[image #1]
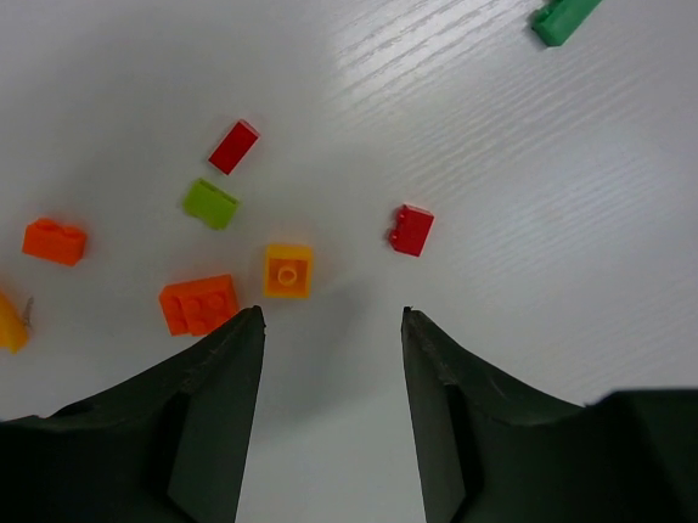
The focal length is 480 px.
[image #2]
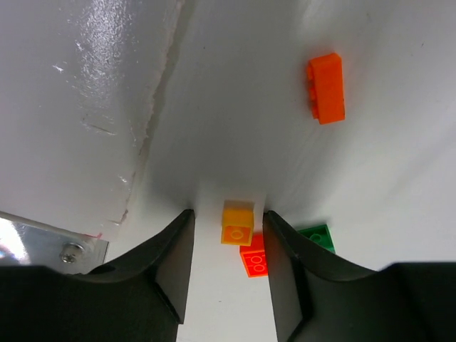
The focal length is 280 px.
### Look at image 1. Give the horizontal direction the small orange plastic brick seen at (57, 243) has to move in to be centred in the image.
Right

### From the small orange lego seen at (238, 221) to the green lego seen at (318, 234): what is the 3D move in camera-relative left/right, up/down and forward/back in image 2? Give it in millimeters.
Right: 43 millimeters, then down: 8 millimeters, then forward: 6 millimeters

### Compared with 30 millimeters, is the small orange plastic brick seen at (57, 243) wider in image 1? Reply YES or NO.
NO

